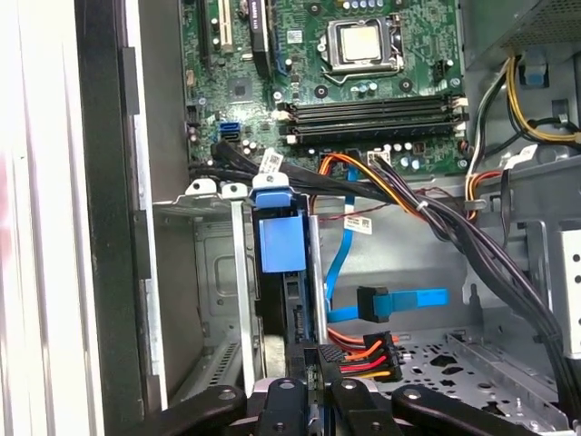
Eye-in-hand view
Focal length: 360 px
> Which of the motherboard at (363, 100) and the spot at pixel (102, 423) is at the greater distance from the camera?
the motherboard at (363, 100)
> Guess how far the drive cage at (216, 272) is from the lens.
12.9 inches
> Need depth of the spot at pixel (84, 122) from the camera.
6.3 inches
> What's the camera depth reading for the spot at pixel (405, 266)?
13.1 inches
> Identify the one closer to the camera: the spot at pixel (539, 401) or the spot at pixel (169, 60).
the spot at pixel (539, 401)
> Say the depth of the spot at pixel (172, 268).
10.1 inches
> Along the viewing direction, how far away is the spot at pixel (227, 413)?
3.8 inches
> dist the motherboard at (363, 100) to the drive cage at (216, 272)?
7.9 inches
